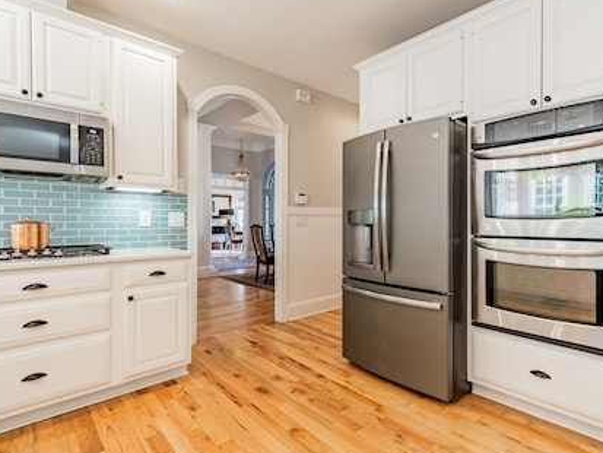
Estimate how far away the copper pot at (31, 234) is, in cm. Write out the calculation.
Edges: (9, 234), (49, 234)
Physical size ~ 24.6 cm
Size in the image = 49 - 9 = 40 px
Focal length ~ 350 px
Distance = focal length * physical size / size in the image = 350 * 24.6 / 40 = 215.2 cm
